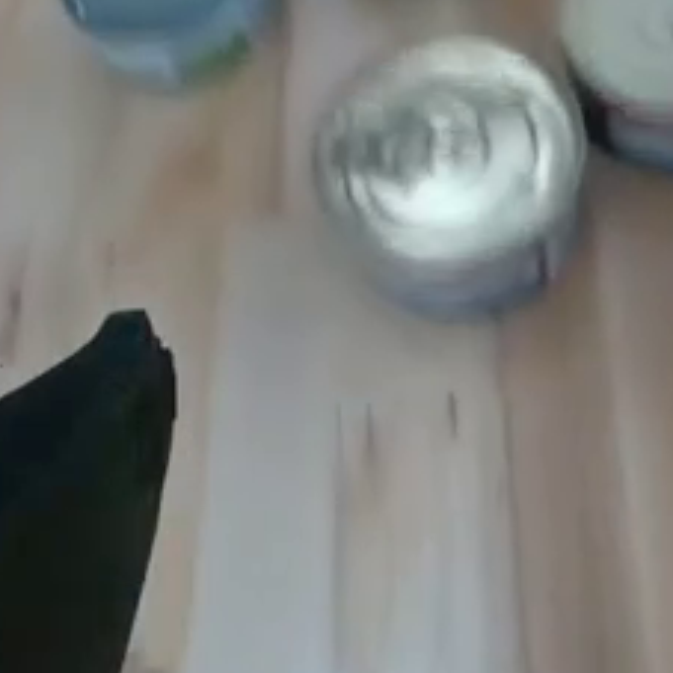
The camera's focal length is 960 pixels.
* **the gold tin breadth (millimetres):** 80
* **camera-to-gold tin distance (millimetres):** 300
